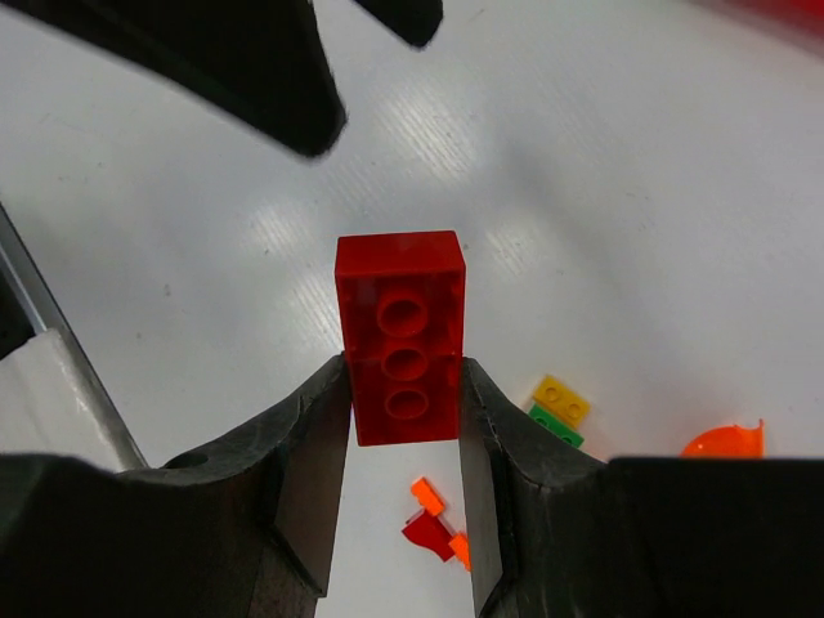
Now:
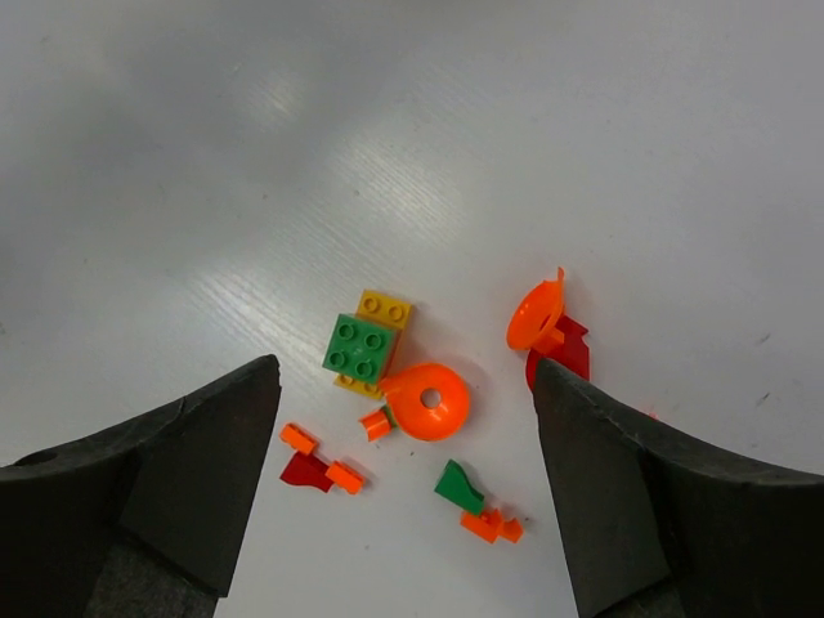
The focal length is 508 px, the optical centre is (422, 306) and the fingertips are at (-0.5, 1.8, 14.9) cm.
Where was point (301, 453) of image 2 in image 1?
[428, 512]
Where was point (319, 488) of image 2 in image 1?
[439, 555]
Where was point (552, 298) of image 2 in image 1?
[749, 444]
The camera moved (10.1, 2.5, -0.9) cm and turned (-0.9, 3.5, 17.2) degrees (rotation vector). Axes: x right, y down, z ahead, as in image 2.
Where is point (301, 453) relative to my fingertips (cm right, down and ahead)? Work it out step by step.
Same point in image 1: (428, 512)
Lens distortion: small
Without the rotation = (428, 512) rotated by (0.9, -3.5, -17.2) degrees = (456, 496)
Shift in x = 456 − 301 = 155 px
Pixels from centre = 456 − 422 = 34 px
Depth = (focal length × move right − pixels from centre × move ahead) ÷ shift = (508 × 10.1 − 34 × (-0.9)) ÷ 155 = (5130.8 − (-30.6)) ÷ 155 = 5161.4 ÷ 155 = 33.3 cm
Right of the camera = (x − centre x) × depth ÷ focal length = (301 − 422) × 33.3 ÷ 508 = -7.9 cm
Down from the camera = (y − centre y) × depth ÷ focal length = (453 − 306) × 33.3 ÷ 508 = 9.6 cm
From the fingertips = (right, down, depth) − fingertips = (-7.9, 9.6, 33.3) − (-0.5, 1.8, 14.9) = (-7.4, 7.8, 18.4) cm
Would closing now pinch that exact spot? no
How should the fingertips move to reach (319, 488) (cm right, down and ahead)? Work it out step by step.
Same point in image 1: (439, 555)
Lens distortion: small
Without the rotation = (439, 555) rotated by (0.9, -3.5, -17.2) degrees = (479, 533)
Shift in x = 479 − 319 = 160 px
Pixels from centre = 479 − 422 = 57 px
Depth = (focal length × move right − pixels from centre × move ahead) ÷ shift = (508 × 10.1 − 57 × (-0.9)) ÷ 160 = (5130.8 − (-51.3)) ÷ 160 = 5182.1 ÷ 160 = 32.4 cm
Right of the camera = (x − centre x) × depth ÷ focal length = (319 − 422) × 32.4 ÷ 508 = -6.6 cm
Down from the camera = (y − centre y) × depth ÷ focal length = (488 − 306) × 32.4 ÷ 508 = 11.6 cm
From the fingertips = (right, down, depth) − fingertips = (-6.6, 11.6, 32.4) − (-0.5, 1.8, 14.9) = (-6.1, 9.8, 17.5) cm
Would closing now pinch that exact spot? no
